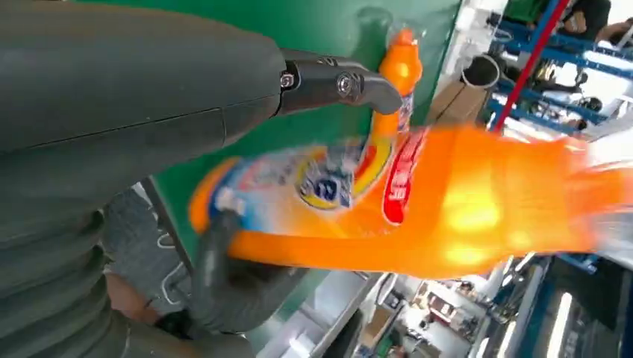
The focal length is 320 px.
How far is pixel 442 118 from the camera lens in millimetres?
923

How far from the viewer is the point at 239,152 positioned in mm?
386

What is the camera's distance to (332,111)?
52.2cm

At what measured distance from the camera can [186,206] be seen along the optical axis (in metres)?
0.347
